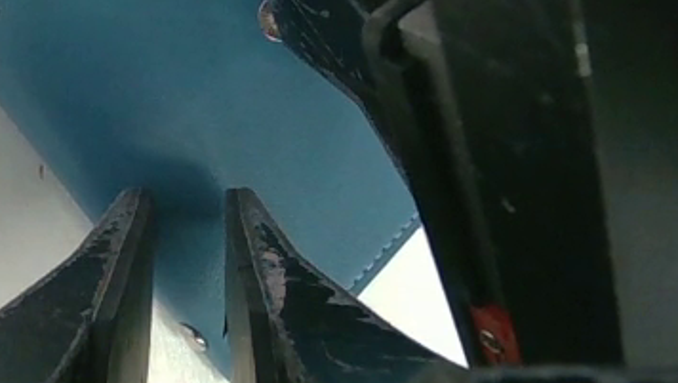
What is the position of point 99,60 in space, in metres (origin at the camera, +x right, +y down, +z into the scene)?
(-0.043, -0.024, 0.143)

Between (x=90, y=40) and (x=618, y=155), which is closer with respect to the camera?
(x=618, y=155)

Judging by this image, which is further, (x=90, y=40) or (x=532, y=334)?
(x=90, y=40)

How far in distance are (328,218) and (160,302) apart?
0.04m

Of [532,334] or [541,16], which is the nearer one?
[541,16]

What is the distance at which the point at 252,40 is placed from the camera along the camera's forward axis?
157 millimetres

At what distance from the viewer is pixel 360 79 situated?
0.13 meters

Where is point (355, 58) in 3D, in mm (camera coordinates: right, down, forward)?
(2, -21, 129)

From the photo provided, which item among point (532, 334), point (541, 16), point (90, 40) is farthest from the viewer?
point (90, 40)

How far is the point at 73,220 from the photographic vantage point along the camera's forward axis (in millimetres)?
154

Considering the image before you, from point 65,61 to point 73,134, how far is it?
1.3 cm

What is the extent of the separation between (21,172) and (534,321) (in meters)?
0.11

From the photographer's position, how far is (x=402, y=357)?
3.11 inches

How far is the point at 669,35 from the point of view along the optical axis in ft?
0.15

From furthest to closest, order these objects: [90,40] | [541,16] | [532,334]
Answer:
1. [90,40]
2. [532,334]
3. [541,16]

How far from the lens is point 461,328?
8.2 cm

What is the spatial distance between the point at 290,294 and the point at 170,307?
6.7 centimetres

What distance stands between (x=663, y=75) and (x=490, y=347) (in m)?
0.04

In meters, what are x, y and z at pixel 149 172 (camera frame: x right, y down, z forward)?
(-0.035, -0.003, 0.150)

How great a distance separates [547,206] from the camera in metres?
0.05

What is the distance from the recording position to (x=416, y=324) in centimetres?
20.1

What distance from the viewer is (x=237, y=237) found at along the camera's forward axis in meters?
0.12
